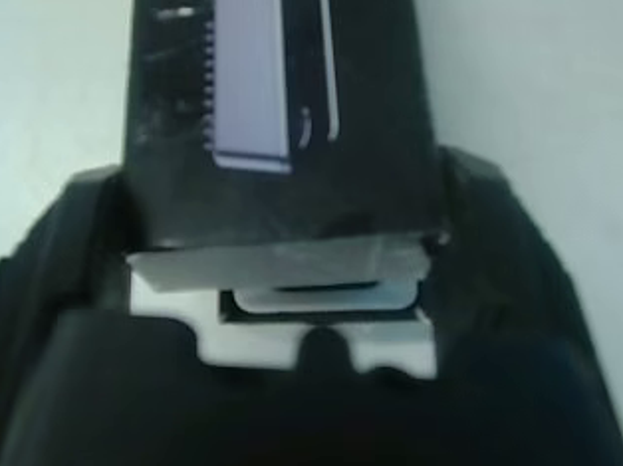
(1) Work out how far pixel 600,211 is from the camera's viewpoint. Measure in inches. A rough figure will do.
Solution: 6 inches
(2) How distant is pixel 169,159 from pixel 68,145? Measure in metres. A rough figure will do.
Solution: 0.08 metres
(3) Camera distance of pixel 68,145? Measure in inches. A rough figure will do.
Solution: 7 inches
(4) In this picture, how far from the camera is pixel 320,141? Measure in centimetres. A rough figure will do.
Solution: 10 centimetres
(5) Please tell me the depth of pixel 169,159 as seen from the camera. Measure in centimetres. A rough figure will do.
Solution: 10 centimetres
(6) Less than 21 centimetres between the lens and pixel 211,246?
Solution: yes
